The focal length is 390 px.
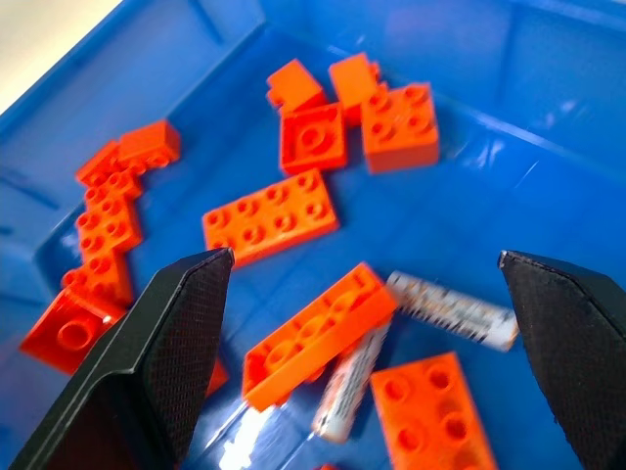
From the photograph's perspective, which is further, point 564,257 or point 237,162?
point 237,162

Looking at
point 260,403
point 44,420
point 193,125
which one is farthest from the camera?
point 193,125

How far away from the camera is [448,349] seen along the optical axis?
0.142 m

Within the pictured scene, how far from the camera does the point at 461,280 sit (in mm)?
151

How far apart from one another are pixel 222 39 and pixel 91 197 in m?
0.125

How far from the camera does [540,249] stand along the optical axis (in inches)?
5.83

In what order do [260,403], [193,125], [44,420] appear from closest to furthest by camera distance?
[44,420], [260,403], [193,125]

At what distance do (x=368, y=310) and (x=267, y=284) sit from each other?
0.170 ft

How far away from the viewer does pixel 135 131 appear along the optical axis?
220mm

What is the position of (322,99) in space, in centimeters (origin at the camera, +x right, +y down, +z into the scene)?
(0.7, -7.0, 20.0)

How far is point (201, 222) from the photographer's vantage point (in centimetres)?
19.9

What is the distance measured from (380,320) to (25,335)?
0.503 feet

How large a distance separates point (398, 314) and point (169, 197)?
5.42 inches

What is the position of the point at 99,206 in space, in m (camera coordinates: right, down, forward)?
(-0.115, -0.016, 0.211)

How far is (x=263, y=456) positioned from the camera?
0.477 ft

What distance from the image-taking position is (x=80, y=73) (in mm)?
196

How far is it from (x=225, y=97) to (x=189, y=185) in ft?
0.201

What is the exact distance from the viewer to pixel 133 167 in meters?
0.217

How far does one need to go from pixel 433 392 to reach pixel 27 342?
0.533ft

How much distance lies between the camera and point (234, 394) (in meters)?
0.157

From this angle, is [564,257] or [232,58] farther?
[232,58]

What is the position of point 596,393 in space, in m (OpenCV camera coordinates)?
(0.050, 0.028, 0.066)

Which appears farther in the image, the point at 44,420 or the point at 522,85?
the point at 522,85
